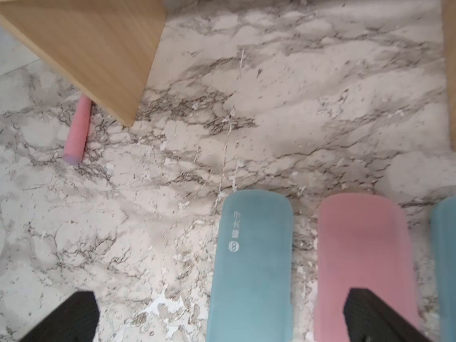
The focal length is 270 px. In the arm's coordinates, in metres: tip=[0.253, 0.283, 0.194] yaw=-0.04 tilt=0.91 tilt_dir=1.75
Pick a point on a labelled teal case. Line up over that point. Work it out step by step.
Labelled teal case: at (249, 330)
Going straight down, the gripper lands at: (266, 293)
Offset right in the image ≈ -0.018 m
Offset up in the image ≈ -0.029 m
Image right, in the arm's axes = (cos(yaw), sin(yaw)) = (cos(-0.04), sin(-0.04)) = (0.999, -0.040)
Image up, in the arm's axes = (-sin(yaw), cos(yaw)) = (0.040, 0.999)
Move = offset right × image right + offset up × image up = -0.018 × (0.999, -0.040) + (-0.029) × (0.040, 0.999) = (-0.019, -0.028) m
New position = tip + move = (0.253, 0.283) + (-0.019, -0.028) = (0.234, 0.255) m
Length of the move = √((-0.019)² + (-0.028)²) = 0.034 m
Lined up before the move (within 0.02 m)? 0.034 ≥ 0.02, so no
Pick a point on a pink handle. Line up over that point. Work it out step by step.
Pink handle: at (79, 126)
Going straight down, the gripper lands at: (266, 293)
Offset right in the image ≈ -0.254 m
Offset up in the image ≈ 0.202 m
Image right, in the arm's axes = (cos(yaw), sin(yaw)) = (cos(-0.04), sin(-0.04)) = (0.999, -0.040)
Image up, in the arm's axes = (-sin(yaw), cos(yaw)) = (0.040, 0.999)
Move = offset right × image right + offset up × image up = -0.254 × (0.999, -0.040) + 0.202 × (0.040, 0.999) = (-0.246, 0.212) m
New position = tip + move = (0.253, 0.283) + (-0.246, 0.212) = (0.007, 0.495) m
Length of the move = √((-0.246)² + 0.212²) = 0.325 m
Lined up before the move (within 0.02 m)? 0.325 ≥ 0.02, so no
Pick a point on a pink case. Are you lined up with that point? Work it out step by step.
Pink case: at (364, 239)
Going straight down, the gripper lands at: (266, 293)
Offset right in the image ≈ 0.090 m
Offset up in the image ≈ 0.042 m
Image right, in the arm's axes = (cos(yaw), sin(yaw)) = (cos(-0.04), sin(-0.04)) = (0.999, -0.040)
Image up, in the arm's axes = (-sin(yaw), cos(yaw)) = (0.040, 0.999)
Move = offset right × image right + offset up × image up = 0.090 × (0.999, -0.040) + 0.042 × (0.040, 0.999) = (0.092, 0.038) m
New position = tip + move = (0.253, 0.283) + (0.092, 0.038) = (0.345, 0.321) m
Length of the move = √(0.092² + 0.038²) = 0.100 m
Lined up (within 0.02 m)? 0.100 ≥ 0.02, so no
